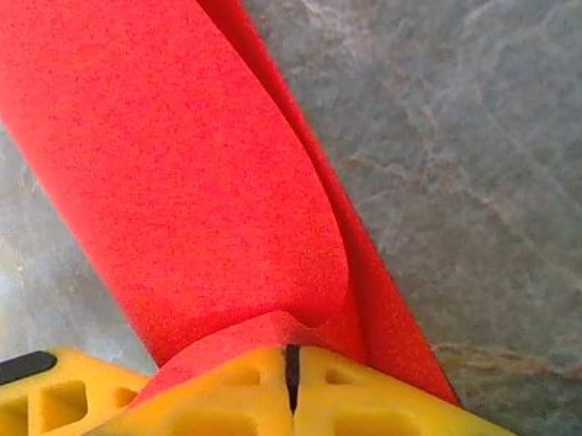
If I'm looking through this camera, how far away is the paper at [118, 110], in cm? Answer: Around 9.9 centimeters.
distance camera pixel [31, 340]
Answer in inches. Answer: 11.1 inches, roughly.
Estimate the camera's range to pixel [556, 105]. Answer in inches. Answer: I'd estimate 1.9 inches.
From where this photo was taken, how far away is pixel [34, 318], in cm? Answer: That's 25.5 centimeters.
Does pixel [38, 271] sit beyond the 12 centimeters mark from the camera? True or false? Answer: True
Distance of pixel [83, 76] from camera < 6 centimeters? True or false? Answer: False
